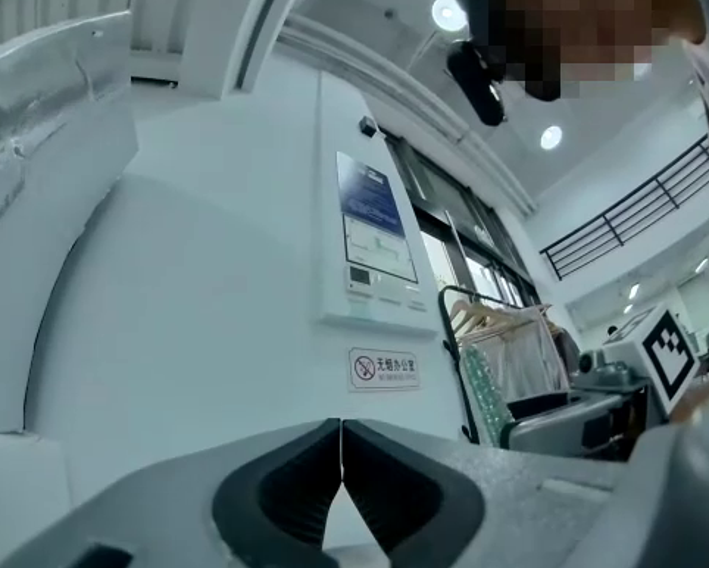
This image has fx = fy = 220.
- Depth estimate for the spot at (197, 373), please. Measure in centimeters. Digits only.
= 34.0
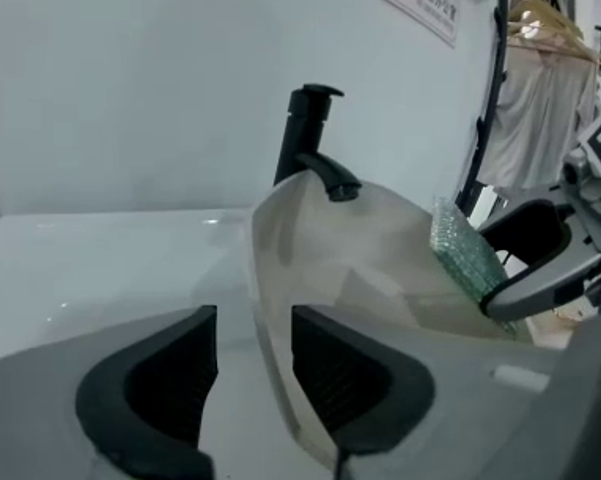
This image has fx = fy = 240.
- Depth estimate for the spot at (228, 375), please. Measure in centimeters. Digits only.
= 19.2
